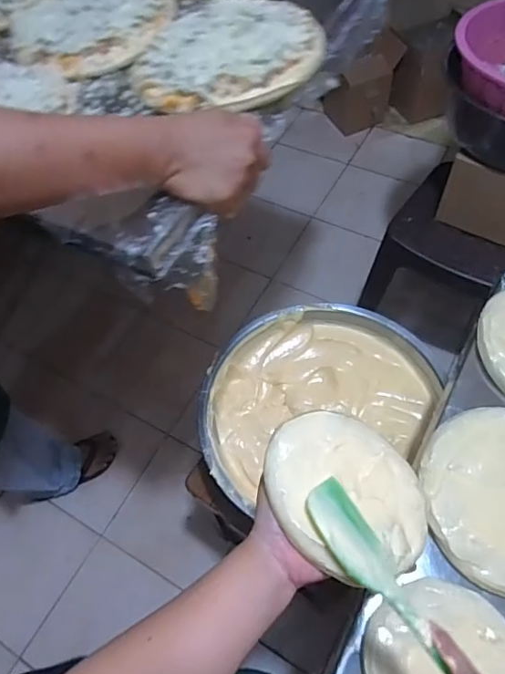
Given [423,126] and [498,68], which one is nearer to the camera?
[498,68]

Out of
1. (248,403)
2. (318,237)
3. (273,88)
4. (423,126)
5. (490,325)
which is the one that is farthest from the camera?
(423,126)

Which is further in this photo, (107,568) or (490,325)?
(107,568)

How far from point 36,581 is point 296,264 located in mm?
1132

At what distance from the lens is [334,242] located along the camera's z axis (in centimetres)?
163.1

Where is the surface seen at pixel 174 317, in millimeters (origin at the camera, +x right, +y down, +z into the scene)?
(-251, -62, 1644)

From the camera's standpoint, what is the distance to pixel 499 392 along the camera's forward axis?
0.65m

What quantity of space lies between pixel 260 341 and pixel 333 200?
1.06 meters

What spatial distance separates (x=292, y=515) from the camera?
0.40m

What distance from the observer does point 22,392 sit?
150.8 centimetres

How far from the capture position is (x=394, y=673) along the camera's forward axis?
494 mm

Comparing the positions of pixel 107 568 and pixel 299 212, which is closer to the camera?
pixel 107 568

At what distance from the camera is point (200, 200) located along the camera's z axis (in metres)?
0.45

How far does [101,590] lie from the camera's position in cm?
125.3

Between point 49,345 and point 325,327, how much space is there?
0.99 meters

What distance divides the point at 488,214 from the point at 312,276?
57.4 centimetres

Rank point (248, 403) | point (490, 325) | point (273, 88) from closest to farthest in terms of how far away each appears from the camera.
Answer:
point (273, 88), point (490, 325), point (248, 403)

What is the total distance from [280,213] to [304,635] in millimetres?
1221

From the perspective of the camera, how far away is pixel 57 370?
1.55 meters

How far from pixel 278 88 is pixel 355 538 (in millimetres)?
413

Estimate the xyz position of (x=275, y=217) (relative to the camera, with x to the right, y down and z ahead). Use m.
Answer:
(0.077, -0.401, 1.720)

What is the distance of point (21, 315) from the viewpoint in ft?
5.50

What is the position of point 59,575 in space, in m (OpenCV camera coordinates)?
(-0.472, 0.583, 1.250)
